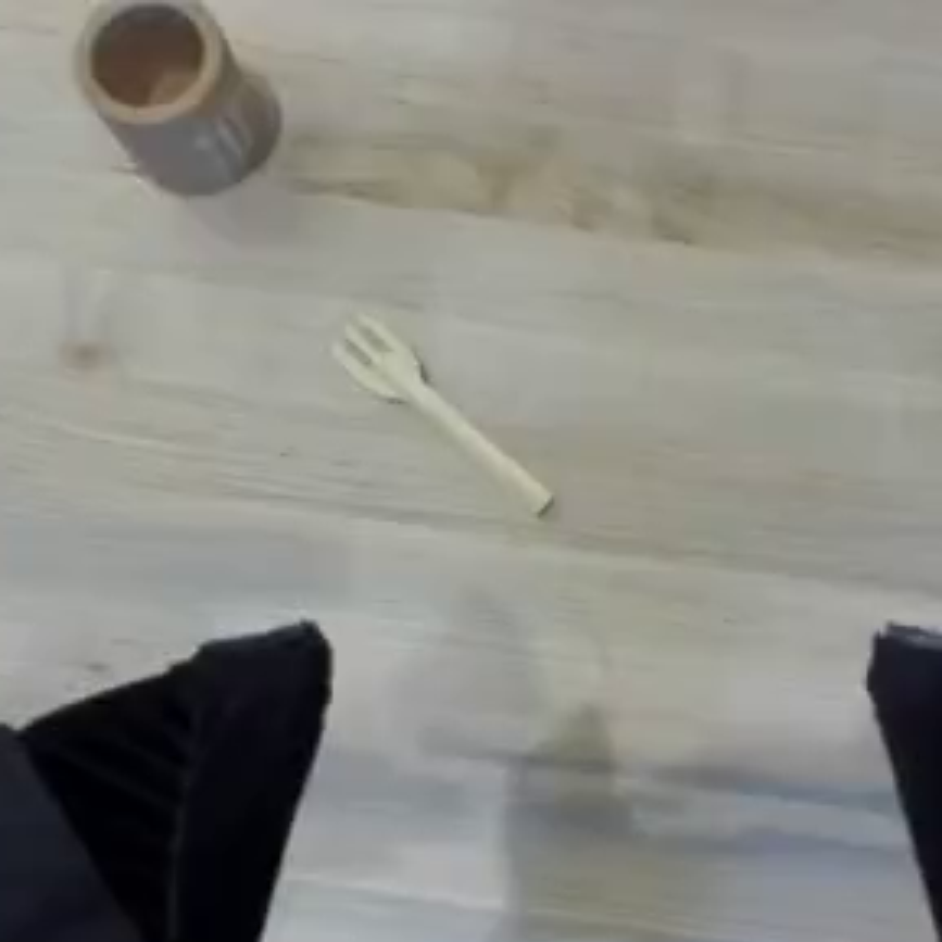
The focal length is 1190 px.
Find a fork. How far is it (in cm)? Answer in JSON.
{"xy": [444, 412], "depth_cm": 49.1}
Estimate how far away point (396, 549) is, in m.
0.486
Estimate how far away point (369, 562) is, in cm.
48.5
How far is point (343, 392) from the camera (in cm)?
49.6
